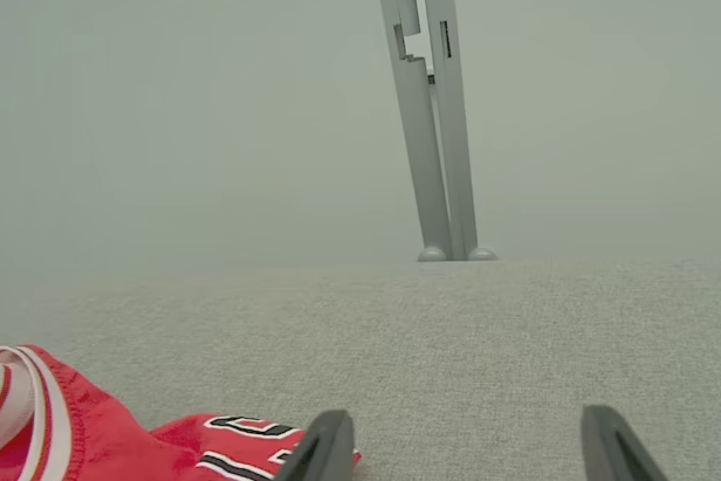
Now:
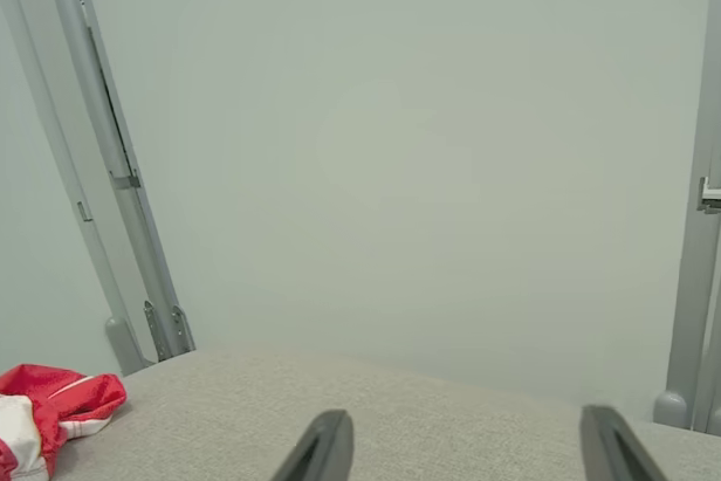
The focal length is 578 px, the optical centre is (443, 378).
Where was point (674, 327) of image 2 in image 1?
[414, 180]
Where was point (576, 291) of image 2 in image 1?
[318, 165]
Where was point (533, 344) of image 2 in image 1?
[295, 228]
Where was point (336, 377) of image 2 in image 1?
[68, 290]
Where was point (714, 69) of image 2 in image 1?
out of view
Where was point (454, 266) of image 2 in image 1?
[193, 163]
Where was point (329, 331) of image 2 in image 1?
[86, 265]
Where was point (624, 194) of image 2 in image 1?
[333, 55]
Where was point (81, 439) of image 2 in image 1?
out of view
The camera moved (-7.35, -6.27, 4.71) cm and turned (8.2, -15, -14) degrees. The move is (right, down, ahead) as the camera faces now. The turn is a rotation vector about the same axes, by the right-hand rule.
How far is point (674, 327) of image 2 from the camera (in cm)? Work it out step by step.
In image 1: (414, 180)
Lens distortion: small
Without the rotation = (414, 180) rotated by (-8.2, 15, 14) degrees = (603, 281)
Disparity in x = 603 − 674 = -71 px
Pixels from centre = 603 − 443 = 160 px
Depth = (focal length × move right − pixels from centre × move ahead) ÷ disparity = (578 × (-7.35) − 160 × 4.71) ÷ (-71) = (-4248.3 − 753.6) ÷ (-71) = -5001.9 ÷ (-71) = 70.4 cm
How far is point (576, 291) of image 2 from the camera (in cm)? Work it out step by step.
In image 1: (318, 165)
Lens distortion: small
Without the rotation = (318, 165) rotated by (-8.2, 15, 14) degrees = (514, 252)
Disparity in x = 514 − 576 = -62 px
Pixels from centre = 514 − 443 = 71 px
Depth = (focal length × move right − pixels from centre × move ahead) ÷ disparity = (578 × (-7.35) − 71 × 4.71) ÷ (-62) = (-4248.3 − 334.41) ÷ (-62) = -4582.71 ÷ (-62) = 73.9 cm
